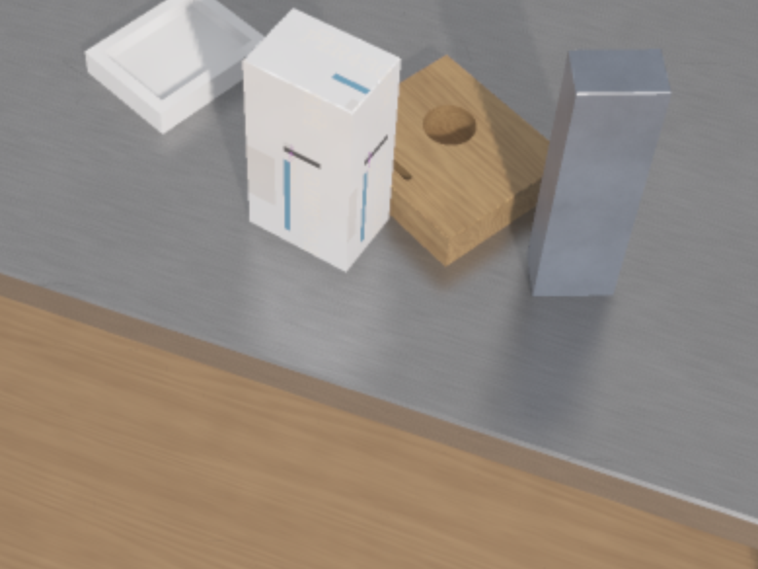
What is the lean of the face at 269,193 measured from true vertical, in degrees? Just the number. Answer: 0
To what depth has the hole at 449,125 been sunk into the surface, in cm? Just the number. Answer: 2.1
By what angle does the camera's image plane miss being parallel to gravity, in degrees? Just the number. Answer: 54
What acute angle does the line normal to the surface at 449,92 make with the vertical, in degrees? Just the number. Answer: 0
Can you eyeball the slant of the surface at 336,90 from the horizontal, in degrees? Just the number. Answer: 1
